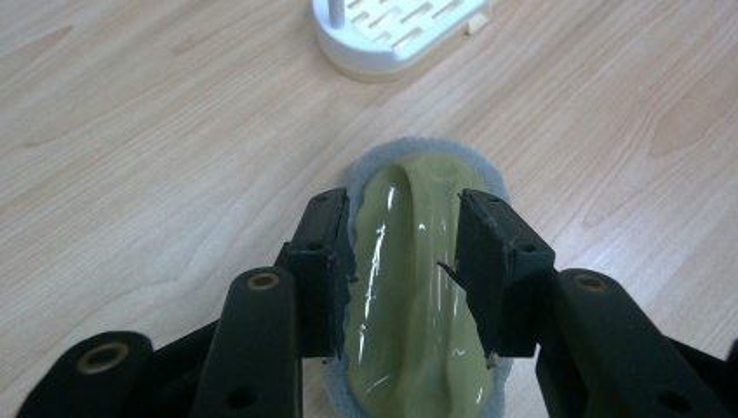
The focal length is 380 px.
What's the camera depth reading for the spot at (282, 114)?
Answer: Around 8 inches
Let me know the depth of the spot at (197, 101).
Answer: Around 8 inches
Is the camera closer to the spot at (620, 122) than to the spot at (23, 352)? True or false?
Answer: False
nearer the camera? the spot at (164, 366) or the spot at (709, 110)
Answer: The spot at (164, 366)
